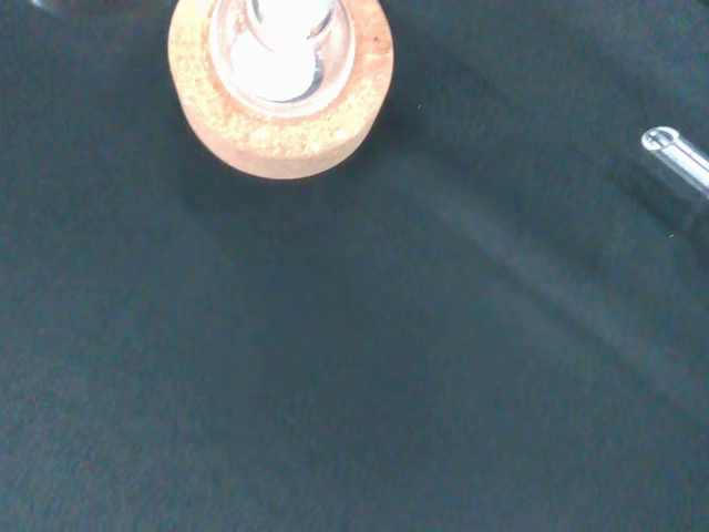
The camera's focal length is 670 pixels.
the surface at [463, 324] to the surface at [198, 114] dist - 12.6 cm
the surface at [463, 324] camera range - 26.5 cm
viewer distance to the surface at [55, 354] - 24.1 cm
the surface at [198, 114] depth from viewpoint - 23.3 cm
